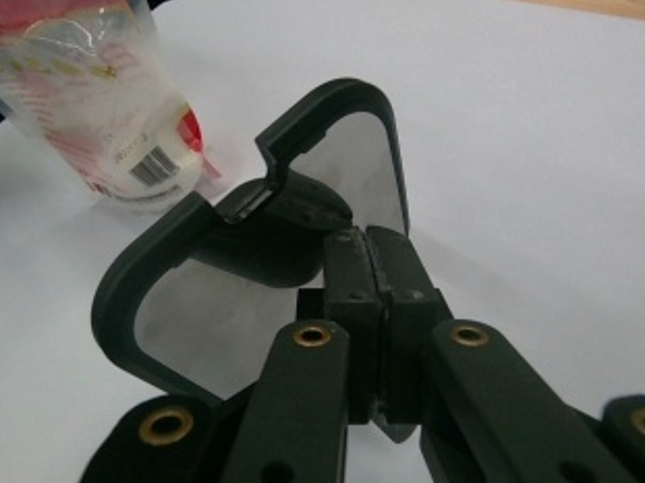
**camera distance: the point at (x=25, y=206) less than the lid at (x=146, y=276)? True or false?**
false

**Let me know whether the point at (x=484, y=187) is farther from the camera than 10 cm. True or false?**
true

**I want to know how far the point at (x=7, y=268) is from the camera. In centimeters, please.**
From where the picture was taken, the point at (x=7, y=268) is about 34.1 cm away.

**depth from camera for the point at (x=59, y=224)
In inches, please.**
The distance between the lens and the point at (x=59, y=224) is 13.8 in.

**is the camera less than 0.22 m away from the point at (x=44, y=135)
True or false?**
false

